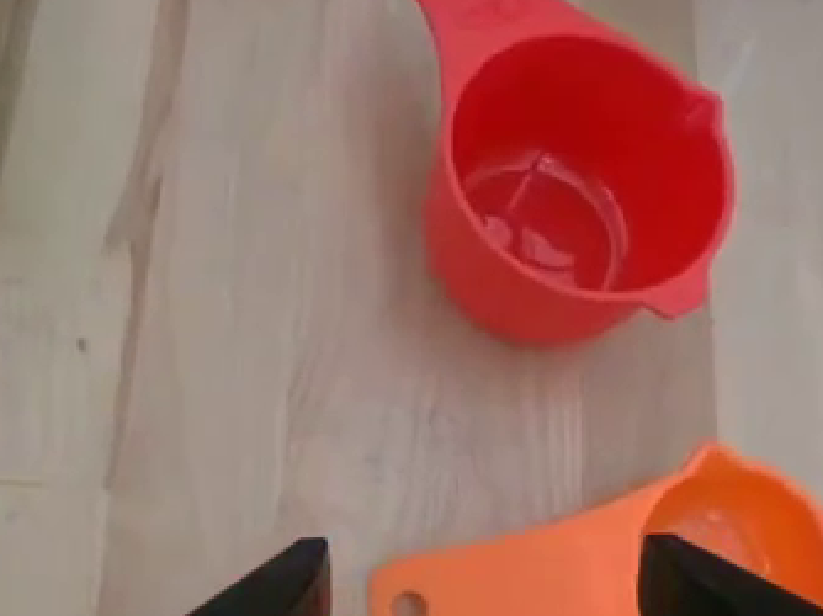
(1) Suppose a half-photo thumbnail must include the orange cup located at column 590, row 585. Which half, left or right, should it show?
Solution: right
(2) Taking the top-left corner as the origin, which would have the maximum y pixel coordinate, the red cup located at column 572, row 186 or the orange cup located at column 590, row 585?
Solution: the orange cup
